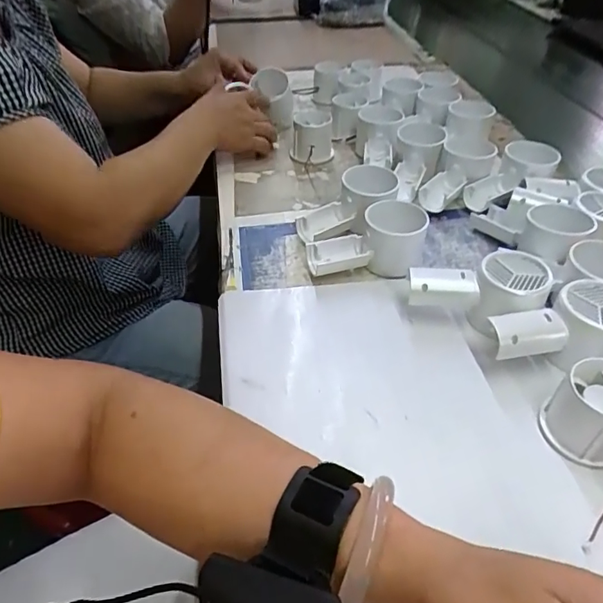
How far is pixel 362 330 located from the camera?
16.15 inches

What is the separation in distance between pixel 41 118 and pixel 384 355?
14.17 inches

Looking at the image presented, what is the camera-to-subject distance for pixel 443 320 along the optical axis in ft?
1.401

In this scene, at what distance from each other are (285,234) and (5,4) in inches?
16.35

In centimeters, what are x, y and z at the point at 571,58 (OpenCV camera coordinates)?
(67.4, -60.5, 120.7)

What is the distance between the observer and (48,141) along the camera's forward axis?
42.2 centimetres

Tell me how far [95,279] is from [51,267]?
0.167ft

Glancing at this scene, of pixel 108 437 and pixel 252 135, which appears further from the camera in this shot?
pixel 252 135

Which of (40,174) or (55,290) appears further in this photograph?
(55,290)

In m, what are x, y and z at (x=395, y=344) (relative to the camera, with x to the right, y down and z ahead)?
(0.078, 0.035, 0.401)

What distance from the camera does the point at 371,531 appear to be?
23.5cm

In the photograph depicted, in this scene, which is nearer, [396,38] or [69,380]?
[69,380]

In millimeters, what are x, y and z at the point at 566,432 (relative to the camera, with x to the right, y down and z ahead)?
(180, 89, 329)

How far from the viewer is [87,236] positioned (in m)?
0.468

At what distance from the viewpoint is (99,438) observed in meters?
0.277

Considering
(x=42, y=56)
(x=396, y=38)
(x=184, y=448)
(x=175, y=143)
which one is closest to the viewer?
(x=184, y=448)

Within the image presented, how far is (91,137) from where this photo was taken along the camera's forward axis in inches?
25.16

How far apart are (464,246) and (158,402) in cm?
35.7

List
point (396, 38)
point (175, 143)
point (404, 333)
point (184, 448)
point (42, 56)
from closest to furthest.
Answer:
1. point (184, 448)
2. point (404, 333)
3. point (175, 143)
4. point (42, 56)
5. point (396, 38)

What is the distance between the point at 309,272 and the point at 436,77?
41.8cm

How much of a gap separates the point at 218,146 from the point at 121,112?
298 mm

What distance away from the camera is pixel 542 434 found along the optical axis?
34.3cm

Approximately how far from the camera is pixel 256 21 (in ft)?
3.449
